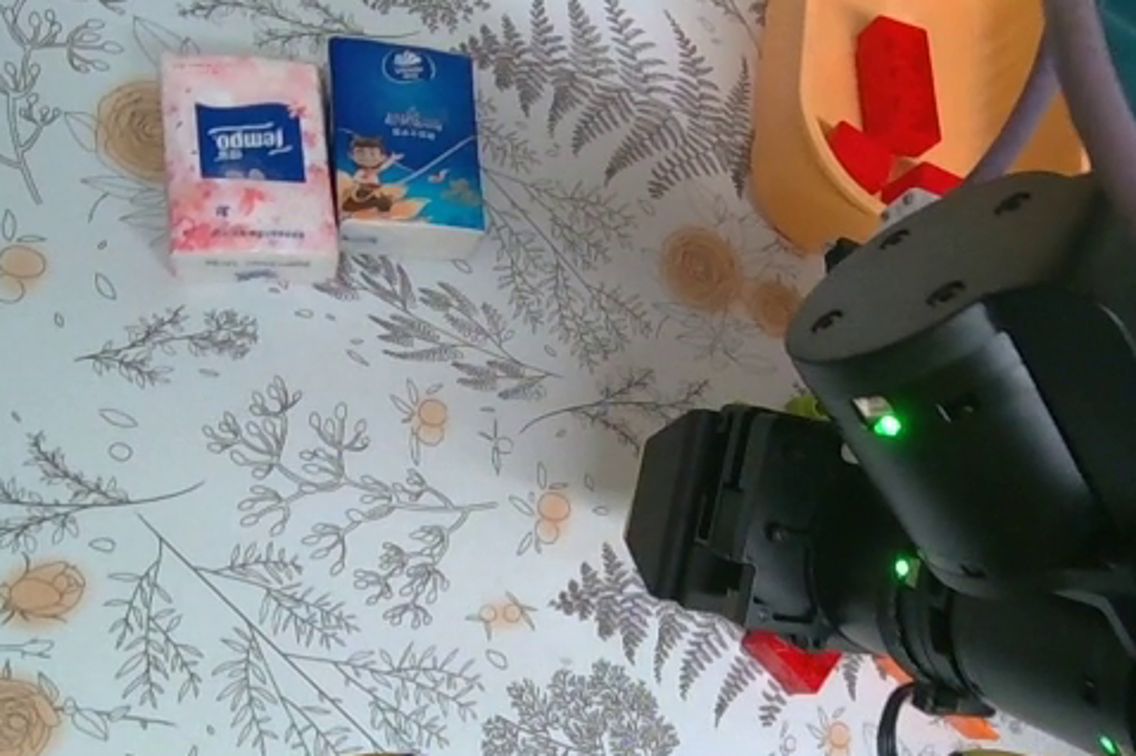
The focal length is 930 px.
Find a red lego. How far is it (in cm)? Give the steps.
Position in the image: (892, 60)
Edge pixels: (888, 18), (905, 155)
Apparent size = √((905 − 888)² + (155 − 18)²) = 138 px
True size ≈ 7.0 cm
Depth = focal length × true size / apparent size = 930 × 7.0 / 138 = 47.2 cm
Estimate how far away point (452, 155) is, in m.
0.342
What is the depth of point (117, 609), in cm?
28.8
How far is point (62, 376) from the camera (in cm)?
29.6
